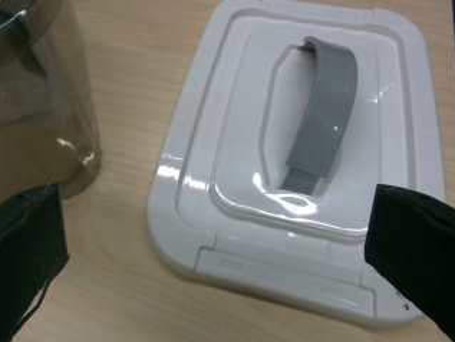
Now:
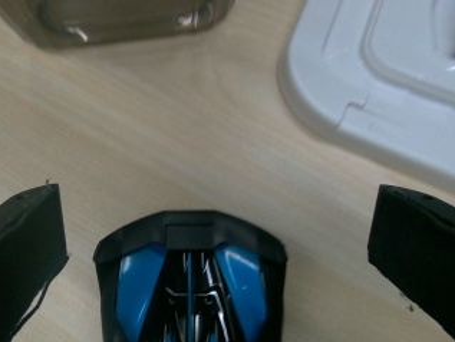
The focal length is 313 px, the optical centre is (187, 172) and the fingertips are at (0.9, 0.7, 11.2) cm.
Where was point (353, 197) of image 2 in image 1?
[218, 331]
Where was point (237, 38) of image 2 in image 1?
[109, 192]
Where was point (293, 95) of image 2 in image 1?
[156, 247]
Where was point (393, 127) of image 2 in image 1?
[242, 261]
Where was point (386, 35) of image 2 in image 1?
[227, 176]
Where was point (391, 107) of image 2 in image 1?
[238, 242]
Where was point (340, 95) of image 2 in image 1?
[192, 242]
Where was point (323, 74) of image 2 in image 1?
[177, 222]
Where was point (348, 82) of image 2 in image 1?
[197, 229]
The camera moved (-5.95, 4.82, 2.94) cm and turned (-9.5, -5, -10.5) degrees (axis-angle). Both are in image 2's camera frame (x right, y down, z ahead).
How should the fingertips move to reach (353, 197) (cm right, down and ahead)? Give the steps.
In image 1: (218, 331)
Lens distortion: small
Corrected for the turn = (218, 331) rotated by (9.5, 5, 10.5) degrees = (219, 277)
Parallax in x = 219 - 353 = -134 px
Pixels from centre = 219 - 187 = 32 px
Depth = (focal length × move right - pixels from centre × move ahead) / parallax = (313 × (-5.95) - 32 × 2.94) / (-134) = (-1862.35 - 94.08) / (-134) = -1956.43 / (-134) = 14.6 cm
Right of the camera = (x - centre x) × depth / focal length = (353 - 187) × 14.6 / 313 = 7.7 cm
Down from the camera = (y - centre y) × depth / focal length = (197 - 172) × 14.6 / 313 = 1.2 cm
From the fingertips = (right, down, depth) - fingertips = (7.7, 1.2, 14.6) - (0.9, 0.7, 11.2) = (6.8, 0.5, 3.4) cm
If I closed now, would that point be between the fingertips? no
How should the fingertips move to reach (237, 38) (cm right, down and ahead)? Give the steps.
In image 1: (109, 192)
Lens distortion: small
Corrected for the turn = (109, 192) rotated by (9.5, 5, 10.5) degrees = (139, 128)
Parallax in x = 139 - 237 = -98 px
Pixels from centre = 139 - 187 = -48 px
Depth = (focal length × move right - pixels from centre × move ahead) / parallax = (313 × (-5.95) - (-48) × 2.94) / (-98) = (-1862.35 - (-141.12)) / (-98) = -1721.23 / (-98) = 17.6 cm
Right of the camera = (x - centre x) × depth / focal length = (237 - 187) × 17.6 / 313 = 2.8 cm
Down from the camera = (y - centre y) × depth / focal length = (38 - 172) × 17.6 / 313 = -7.5 cm
From the fingertips = (right, down, depth) - fingertips = (2.8, -7.5, 17.6) - (0.9, 0.7, 11.2) = (1.9, -8.2, 6.4) cm
If I closed now, would that point be between the fingertips? no
